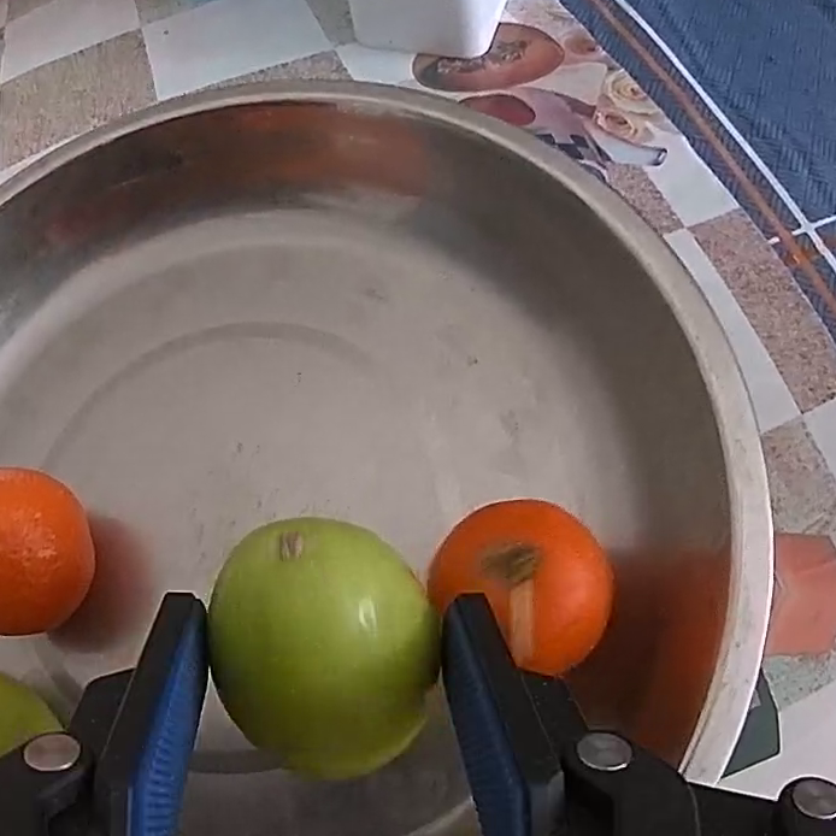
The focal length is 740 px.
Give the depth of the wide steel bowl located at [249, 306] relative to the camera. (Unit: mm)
about 200 mm
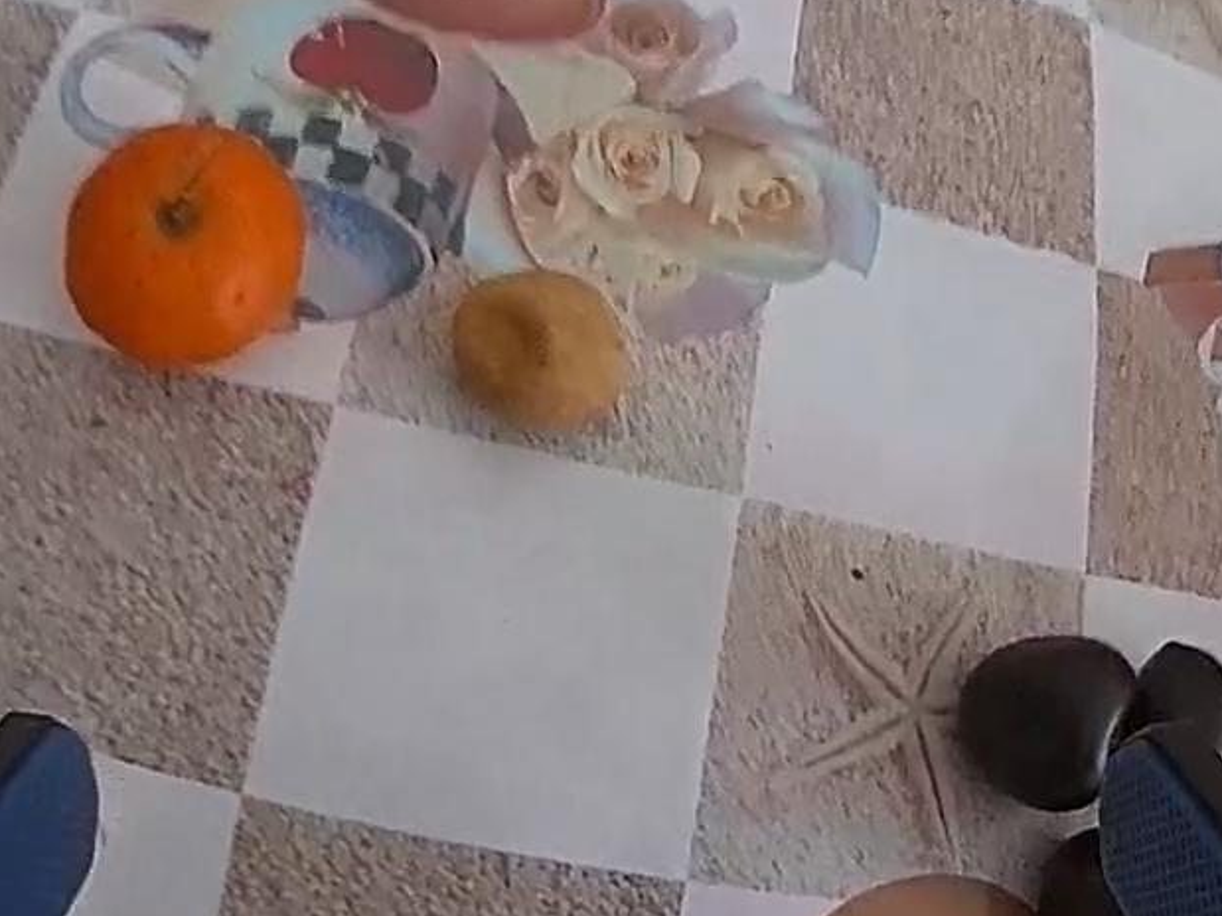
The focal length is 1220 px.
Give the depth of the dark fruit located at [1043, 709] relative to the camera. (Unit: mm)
about 169 mm
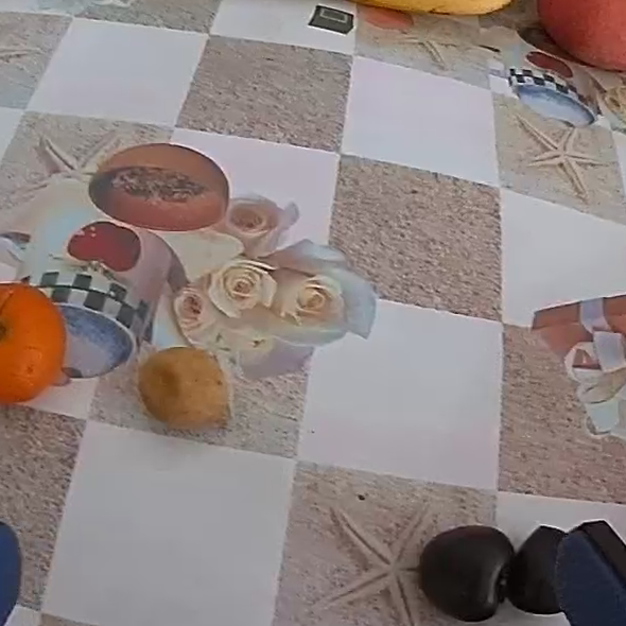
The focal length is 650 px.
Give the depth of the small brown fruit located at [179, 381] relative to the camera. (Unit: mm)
about 182 mm
